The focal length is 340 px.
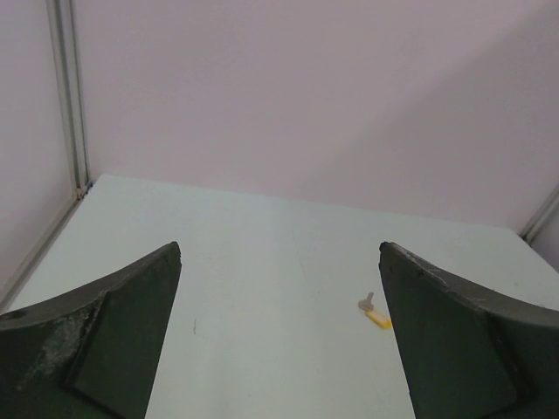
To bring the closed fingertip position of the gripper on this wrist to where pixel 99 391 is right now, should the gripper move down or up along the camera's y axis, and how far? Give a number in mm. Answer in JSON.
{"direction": "down", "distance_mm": 27}

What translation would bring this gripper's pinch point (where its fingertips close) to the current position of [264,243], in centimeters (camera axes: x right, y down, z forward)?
(-3.4, 4.5, 52.1)

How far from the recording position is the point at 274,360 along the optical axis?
468 mm

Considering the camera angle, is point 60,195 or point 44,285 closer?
point 44,285

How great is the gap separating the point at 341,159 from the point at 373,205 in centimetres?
16.5

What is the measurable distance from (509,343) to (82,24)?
2.420ft

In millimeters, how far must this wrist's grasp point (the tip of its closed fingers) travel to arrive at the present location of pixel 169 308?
50

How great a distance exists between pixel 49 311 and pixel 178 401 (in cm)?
38.0

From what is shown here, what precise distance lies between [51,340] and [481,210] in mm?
1038

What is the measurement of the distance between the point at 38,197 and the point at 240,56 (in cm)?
43.5

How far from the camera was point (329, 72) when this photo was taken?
671 mm

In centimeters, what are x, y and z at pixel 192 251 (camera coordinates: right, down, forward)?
(-16.0, 7.1, 60.6)

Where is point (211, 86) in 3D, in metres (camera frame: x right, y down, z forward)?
(-0.138, -0.245, 0.664)

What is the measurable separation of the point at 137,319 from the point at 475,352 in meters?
0.094

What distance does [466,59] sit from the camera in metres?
0.686

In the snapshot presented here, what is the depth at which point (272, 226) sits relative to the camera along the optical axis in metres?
0.723

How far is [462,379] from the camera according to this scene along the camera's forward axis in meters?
0.083

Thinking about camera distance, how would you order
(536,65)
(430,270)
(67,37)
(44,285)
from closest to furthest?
1. (430,270)
2. (44,285)
3. (67,37)
4. (536,65)

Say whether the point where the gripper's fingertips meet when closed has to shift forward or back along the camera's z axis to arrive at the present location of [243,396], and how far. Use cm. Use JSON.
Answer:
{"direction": "forward", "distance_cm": 26.8}

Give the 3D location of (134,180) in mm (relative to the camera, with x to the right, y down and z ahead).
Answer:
(-325, -70, 747)

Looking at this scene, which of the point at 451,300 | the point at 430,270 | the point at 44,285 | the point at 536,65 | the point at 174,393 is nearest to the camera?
the point at 451,300

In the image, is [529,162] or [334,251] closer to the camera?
[334,251]

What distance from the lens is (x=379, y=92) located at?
0.705 metres

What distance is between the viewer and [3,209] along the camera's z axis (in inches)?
19.05

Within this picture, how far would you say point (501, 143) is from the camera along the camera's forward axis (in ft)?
2.660

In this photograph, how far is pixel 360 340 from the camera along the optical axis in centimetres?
53.0
